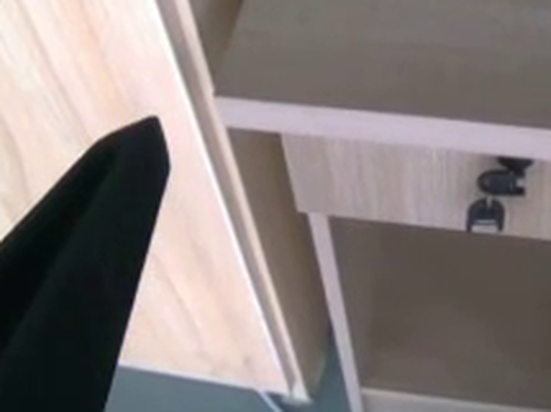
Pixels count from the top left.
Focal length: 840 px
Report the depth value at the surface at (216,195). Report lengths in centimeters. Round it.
Estimated at 67 centimeters.
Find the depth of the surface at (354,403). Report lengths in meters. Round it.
The surface at (354,403) sits about 1.03 meters away.
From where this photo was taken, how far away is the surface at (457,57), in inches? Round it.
I'd estimate 19 inches.
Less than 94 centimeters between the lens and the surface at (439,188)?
yes
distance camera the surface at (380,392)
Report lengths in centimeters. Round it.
About 100 centimeters.
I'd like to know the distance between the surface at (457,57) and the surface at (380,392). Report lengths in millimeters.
It comes to 606 millimeters.
